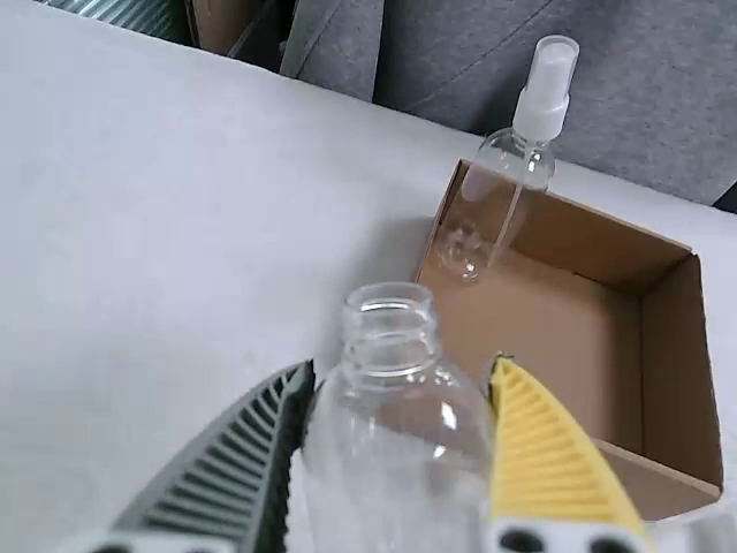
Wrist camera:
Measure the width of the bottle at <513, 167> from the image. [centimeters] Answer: 3.9 cm
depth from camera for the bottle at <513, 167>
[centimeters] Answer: 25.8 cm
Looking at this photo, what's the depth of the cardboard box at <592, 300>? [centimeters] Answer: 34.1 cm
